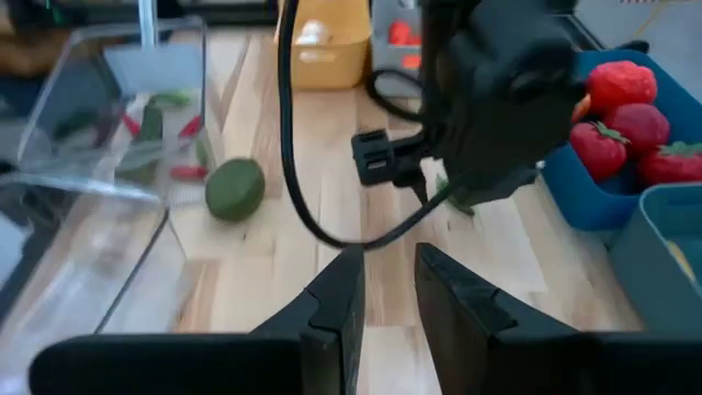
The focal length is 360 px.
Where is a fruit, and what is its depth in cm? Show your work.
Pixel: (598, 142)
Endpoints: (585, 123), (617, 171)
Size in the image = sqrt((617 - 585)^2 + (171 - 123)^2) = 58 px
Real size ≈ 6.1 cm
Depth = focal length * real size / size in the image = 360 * 6.1 / 58 = 37.9 cm
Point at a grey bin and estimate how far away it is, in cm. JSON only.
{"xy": [664, 294], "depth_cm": 28.2}
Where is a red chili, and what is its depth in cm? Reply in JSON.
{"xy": [187, 173], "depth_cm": 41.6}
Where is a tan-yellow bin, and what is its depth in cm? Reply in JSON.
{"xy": [327, 64], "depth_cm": 49.1}
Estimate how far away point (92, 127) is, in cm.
44.7
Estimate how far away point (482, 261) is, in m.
0.355
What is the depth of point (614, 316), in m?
0.322
